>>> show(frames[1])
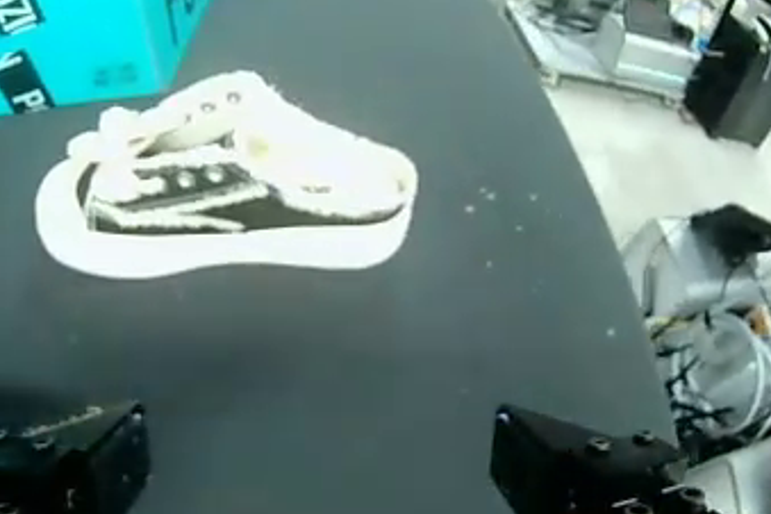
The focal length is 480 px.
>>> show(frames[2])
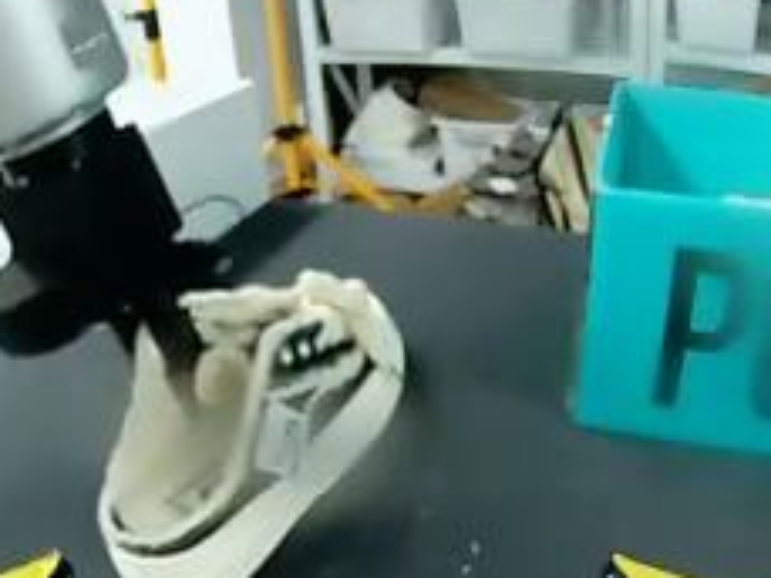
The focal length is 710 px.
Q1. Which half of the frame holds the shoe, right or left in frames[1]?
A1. left

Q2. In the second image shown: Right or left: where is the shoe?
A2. left

